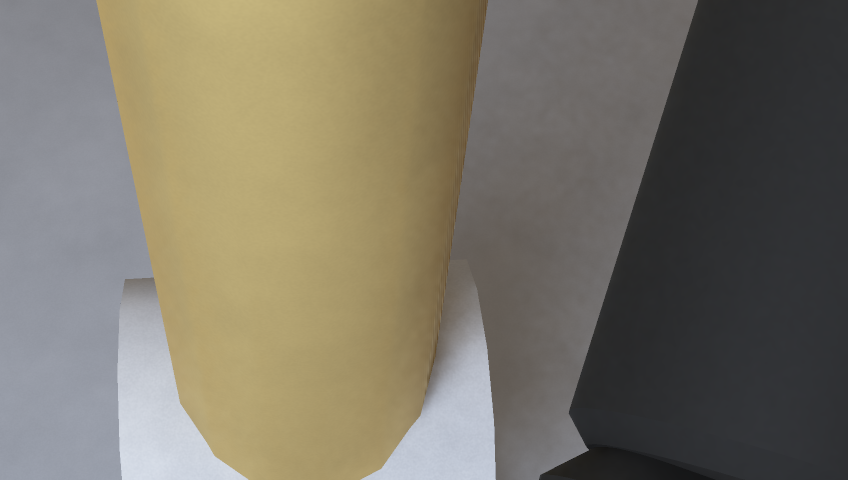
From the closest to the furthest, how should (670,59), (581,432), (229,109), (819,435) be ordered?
1. (819,435)
2. (581,432)
3. (229,109)
4. (670,59)

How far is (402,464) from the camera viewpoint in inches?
17.52

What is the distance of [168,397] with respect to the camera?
0.439 meters

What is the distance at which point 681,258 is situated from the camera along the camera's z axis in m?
0.146

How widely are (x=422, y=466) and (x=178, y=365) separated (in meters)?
0.086

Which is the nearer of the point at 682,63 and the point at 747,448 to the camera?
the point at 747,448

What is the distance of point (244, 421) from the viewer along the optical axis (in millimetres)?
401

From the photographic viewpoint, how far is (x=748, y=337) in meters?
0.138

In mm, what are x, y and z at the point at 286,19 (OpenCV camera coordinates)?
(-24, -38, 248)

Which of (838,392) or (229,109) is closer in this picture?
(838,392)

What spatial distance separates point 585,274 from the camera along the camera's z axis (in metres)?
0.700

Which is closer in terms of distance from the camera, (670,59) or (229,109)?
(229,109)

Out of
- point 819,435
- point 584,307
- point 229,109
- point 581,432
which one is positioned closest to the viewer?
point 819,435

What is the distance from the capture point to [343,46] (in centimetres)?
25.6

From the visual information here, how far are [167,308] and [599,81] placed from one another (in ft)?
1.487

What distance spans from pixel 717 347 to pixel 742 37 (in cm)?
3.4

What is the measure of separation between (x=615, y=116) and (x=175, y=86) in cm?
52.1

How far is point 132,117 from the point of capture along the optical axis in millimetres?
303

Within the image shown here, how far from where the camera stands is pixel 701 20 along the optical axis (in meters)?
0.161

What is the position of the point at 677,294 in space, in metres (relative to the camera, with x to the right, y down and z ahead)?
(0.025, 0.005, 0.144)

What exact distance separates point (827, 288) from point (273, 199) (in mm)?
175

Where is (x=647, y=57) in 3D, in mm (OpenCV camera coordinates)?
(125, -102, 802)
